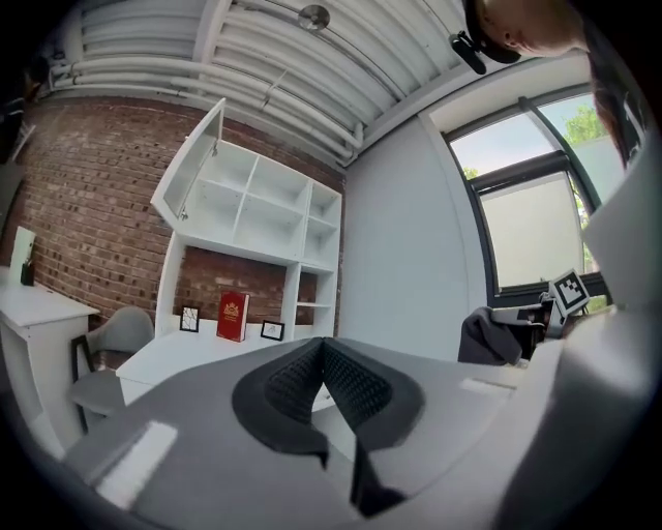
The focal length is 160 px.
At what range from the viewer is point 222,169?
877 millimetres

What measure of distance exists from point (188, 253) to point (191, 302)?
1.037 feet

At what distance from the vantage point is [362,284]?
1329mm

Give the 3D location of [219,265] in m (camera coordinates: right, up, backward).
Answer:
(-0.725, -0.017, -0.916)

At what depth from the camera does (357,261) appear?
1.431 meters

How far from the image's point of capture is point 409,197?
111.7 cm

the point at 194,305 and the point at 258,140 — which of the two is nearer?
the point at 194,305

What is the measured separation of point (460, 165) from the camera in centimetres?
96.7

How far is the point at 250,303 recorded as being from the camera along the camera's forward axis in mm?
1003

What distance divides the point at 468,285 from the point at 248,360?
103.8cm

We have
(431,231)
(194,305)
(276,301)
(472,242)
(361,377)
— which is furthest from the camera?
(276,301)

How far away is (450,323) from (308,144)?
6.353 feet

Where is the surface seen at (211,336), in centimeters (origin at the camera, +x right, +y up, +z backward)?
(-68.1, -43.0, -73.2)

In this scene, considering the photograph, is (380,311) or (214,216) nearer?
(214,216)

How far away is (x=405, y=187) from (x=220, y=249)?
1432 millimetres

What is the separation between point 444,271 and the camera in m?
0.832

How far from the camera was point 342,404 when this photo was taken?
0.263 ft
